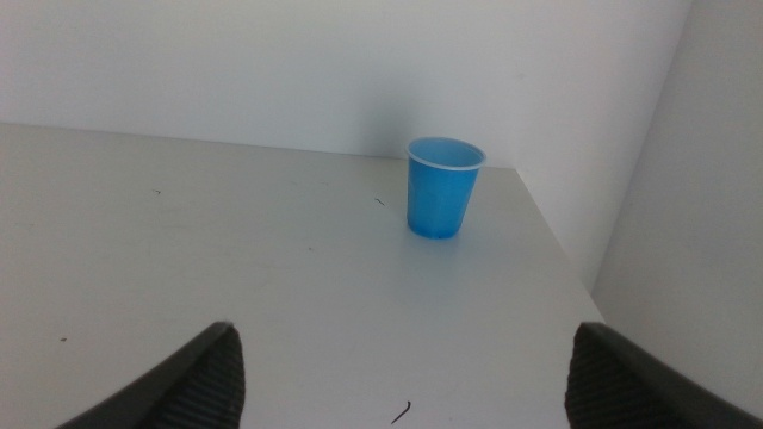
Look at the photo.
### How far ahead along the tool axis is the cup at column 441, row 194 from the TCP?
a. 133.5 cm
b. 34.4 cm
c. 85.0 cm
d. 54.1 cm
b.

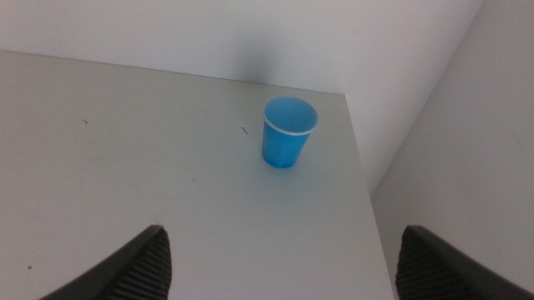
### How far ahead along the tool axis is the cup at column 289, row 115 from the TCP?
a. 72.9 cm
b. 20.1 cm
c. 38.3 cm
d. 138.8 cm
c.

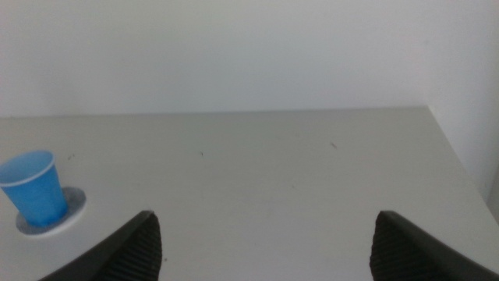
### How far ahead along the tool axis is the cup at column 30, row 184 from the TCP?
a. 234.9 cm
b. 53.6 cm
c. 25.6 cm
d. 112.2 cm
c.

